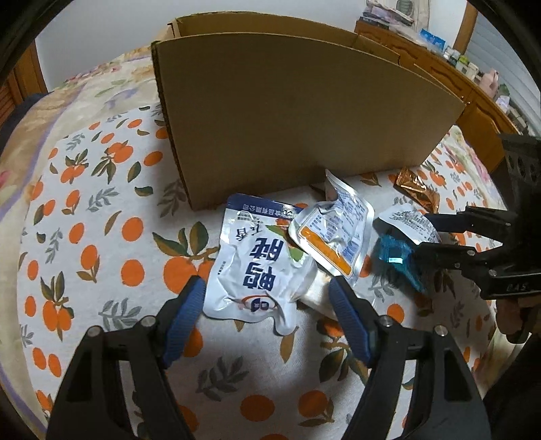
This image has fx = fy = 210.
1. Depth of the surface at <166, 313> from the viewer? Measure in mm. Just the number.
77
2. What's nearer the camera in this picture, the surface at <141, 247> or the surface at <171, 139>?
surface at <171, 139>
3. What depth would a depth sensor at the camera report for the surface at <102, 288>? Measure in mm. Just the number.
112
